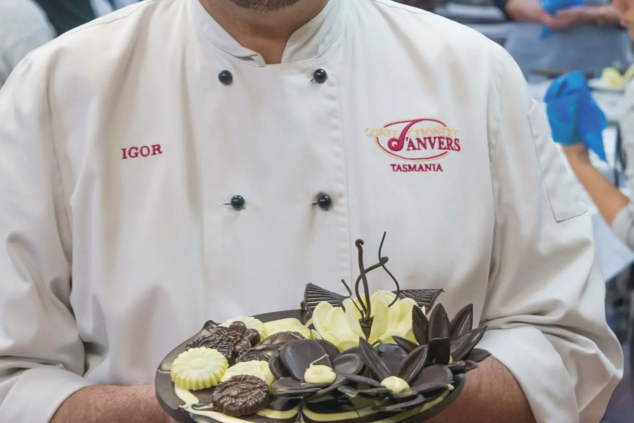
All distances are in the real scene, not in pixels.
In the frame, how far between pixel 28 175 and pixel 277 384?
0.35 m

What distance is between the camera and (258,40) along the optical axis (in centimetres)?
127

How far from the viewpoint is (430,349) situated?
1.10 m

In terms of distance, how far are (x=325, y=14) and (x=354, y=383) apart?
410 mm

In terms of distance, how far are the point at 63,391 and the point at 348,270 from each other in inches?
11.2

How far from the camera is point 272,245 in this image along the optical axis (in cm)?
125

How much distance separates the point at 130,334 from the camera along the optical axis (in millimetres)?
1231

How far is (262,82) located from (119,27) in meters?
0.15

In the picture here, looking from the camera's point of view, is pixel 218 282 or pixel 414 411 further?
pixel 218 282

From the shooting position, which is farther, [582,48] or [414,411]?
[582,48]

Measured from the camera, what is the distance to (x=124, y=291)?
1.22 metres

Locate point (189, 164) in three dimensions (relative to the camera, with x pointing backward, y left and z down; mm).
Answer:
(-1261, 124, -47)

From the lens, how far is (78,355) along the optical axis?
1.28 m

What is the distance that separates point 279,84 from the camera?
1.26 metres

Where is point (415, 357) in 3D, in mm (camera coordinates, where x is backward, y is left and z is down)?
(-1074, -83, 121)

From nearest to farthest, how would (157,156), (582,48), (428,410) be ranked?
(428,410), (157,156), (582,48)

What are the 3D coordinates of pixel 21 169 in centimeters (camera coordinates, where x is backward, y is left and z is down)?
(-122, 27, -4)

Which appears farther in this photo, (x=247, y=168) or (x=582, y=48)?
(x=582, y=48)

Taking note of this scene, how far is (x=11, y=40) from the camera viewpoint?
313cm

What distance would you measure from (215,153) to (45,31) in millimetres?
2070

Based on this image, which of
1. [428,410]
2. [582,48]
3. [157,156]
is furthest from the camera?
[582,48]

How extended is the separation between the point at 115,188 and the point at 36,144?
8 centimetres

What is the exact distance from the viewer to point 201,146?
126cm
